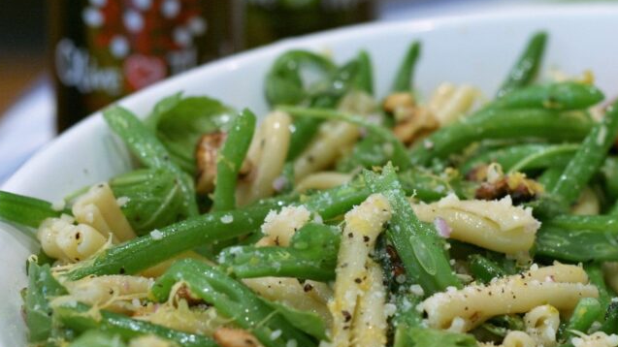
**Report the depth value at the green bean at (211,232).
[a] 1436 millimeters
[b] 495 millimeters
[c] 843 millimeters**
b

**20 millimeters wide hole, the green bean at (211,232) pass or not
[a] No
[b] Yes**
b

